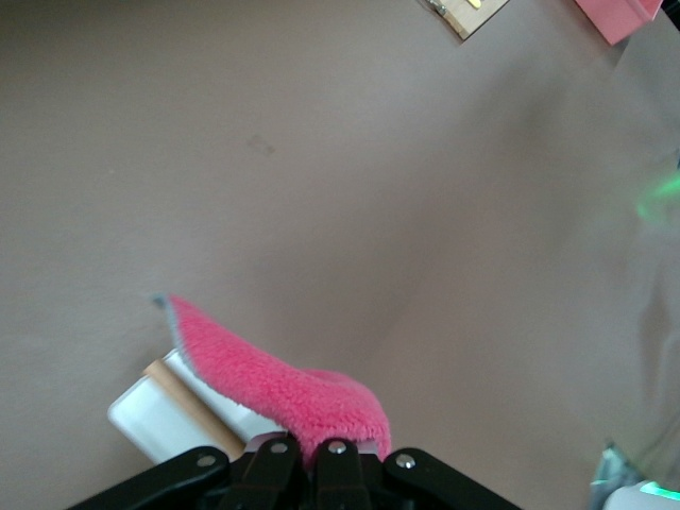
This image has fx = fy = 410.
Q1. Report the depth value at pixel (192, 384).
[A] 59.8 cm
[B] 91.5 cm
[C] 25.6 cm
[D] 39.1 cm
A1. [C]

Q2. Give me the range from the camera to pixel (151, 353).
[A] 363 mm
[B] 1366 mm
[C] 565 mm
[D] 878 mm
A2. [A]

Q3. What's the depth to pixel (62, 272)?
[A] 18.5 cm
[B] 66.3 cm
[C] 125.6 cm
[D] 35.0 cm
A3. [D]

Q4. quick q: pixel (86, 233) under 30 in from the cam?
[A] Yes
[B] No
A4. [A]

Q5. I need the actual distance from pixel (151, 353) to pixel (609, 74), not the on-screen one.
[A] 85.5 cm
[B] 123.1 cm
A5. [B]

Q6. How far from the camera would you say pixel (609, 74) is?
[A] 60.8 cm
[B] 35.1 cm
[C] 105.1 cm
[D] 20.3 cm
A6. [C]

